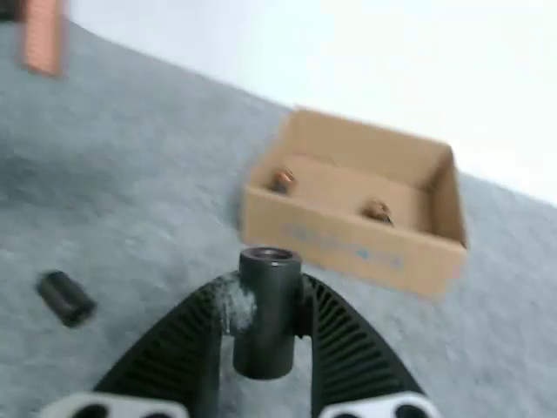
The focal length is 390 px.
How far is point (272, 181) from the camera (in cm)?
34.0
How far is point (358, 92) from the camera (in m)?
0.449
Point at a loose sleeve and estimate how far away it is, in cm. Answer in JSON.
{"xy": [65, 298], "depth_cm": 21.7}
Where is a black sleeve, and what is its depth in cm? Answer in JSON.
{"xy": [266, 340], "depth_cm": 11.7}
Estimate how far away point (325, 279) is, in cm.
27.5
